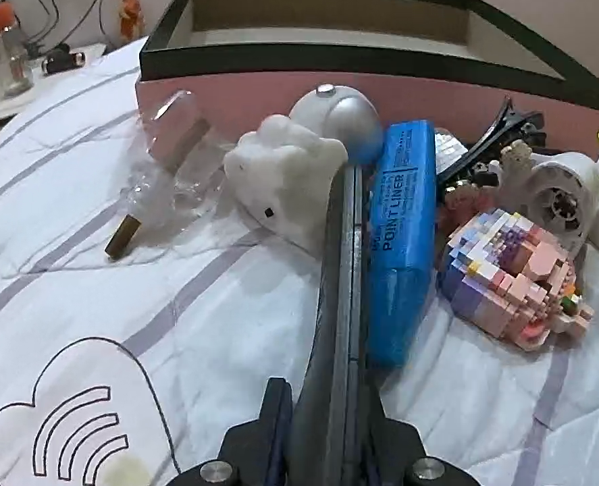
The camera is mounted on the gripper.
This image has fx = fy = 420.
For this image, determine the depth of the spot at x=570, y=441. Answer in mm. 105 mm
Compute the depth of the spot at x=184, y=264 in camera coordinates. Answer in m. 0.150 m
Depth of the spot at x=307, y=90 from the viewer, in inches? 7.1 in
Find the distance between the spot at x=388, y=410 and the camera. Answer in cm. 11.4 cm
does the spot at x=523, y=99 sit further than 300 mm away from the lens no
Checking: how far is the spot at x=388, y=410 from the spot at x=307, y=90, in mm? 137 mm
